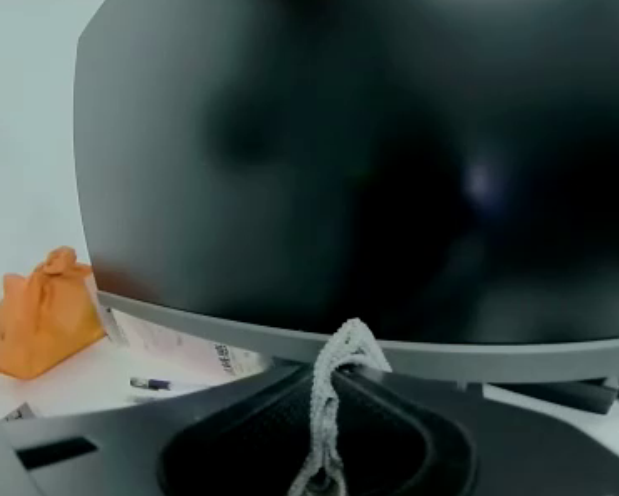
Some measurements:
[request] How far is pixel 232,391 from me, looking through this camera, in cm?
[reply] 8.0
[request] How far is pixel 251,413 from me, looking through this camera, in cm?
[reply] 7.4
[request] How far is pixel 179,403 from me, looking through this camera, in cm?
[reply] 7.2
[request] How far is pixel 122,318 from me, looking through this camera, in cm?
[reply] 32.1
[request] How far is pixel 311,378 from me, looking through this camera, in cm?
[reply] 9.8
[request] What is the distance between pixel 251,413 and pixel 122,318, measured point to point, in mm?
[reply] 358
